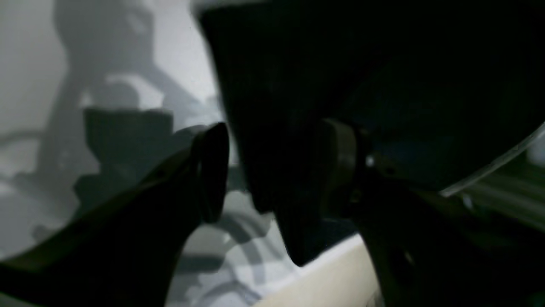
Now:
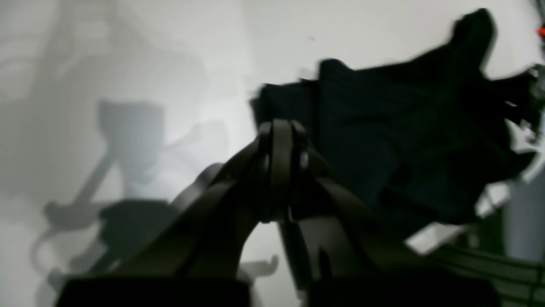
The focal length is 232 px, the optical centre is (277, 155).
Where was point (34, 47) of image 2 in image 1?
out of view
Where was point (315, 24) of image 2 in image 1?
out of view
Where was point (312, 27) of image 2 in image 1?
out of view
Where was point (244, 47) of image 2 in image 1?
out of view
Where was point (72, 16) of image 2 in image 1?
out of view
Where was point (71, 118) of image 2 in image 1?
out of view
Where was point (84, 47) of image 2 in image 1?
out of view
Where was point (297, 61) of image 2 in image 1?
out of view
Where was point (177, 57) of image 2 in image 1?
out of view
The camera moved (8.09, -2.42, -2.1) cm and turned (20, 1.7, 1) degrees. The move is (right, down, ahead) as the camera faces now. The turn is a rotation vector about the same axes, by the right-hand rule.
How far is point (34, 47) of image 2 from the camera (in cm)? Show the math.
Match in image 1: out of view, so can't triangulate
Estimated depth ≈ 18.5 cm
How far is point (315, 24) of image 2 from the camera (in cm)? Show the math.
Match in image 1: out of view, so can't triangulate
Estimated depth ≈ 27.3 cm
